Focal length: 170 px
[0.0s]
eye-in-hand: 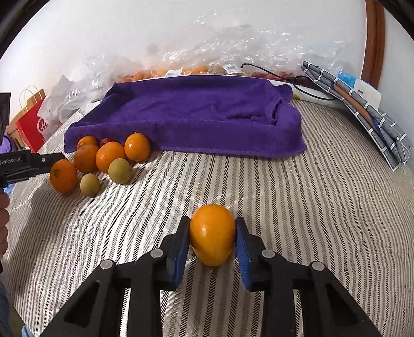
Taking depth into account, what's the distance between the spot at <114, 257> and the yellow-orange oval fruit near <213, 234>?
Approx. 8.9 centimetres
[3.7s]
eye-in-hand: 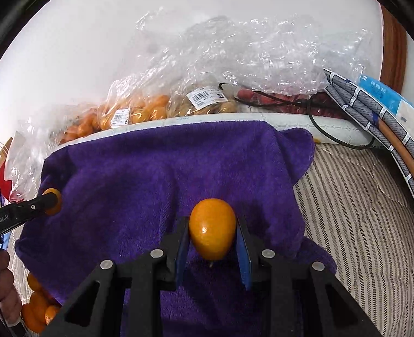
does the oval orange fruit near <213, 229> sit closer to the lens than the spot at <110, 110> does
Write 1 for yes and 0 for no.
1
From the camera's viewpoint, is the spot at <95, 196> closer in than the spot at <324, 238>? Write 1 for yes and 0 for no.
0
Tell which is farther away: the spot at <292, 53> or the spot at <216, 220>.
The spot at <292, 53>
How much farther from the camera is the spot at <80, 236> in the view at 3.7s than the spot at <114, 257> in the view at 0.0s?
2.8 centimetres
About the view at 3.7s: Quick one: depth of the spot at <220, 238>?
Approx. 9.4 centimetres
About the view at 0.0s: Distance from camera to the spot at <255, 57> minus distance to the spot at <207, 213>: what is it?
Approx. 25.9 centimetres
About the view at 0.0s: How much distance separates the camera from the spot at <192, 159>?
Approx. 19.0 centimetres
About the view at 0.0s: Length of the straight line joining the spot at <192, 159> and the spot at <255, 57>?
Approx. 36.1 centimetres
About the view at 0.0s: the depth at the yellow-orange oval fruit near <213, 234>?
Approx. 9.5 centimetres
